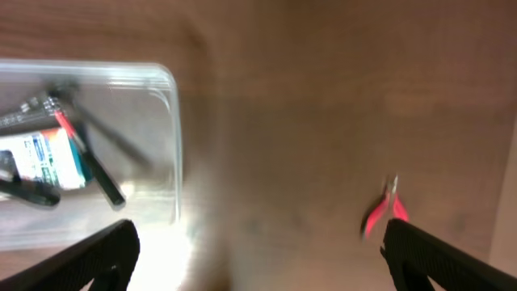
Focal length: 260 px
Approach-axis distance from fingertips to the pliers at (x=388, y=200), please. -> 30.0 cm
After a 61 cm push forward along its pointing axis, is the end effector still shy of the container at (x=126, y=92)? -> no
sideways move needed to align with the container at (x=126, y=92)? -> 17.9 cm left
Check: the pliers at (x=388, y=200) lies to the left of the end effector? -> no
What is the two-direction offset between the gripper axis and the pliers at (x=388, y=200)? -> 22.8 cm right, 20.5 cm down
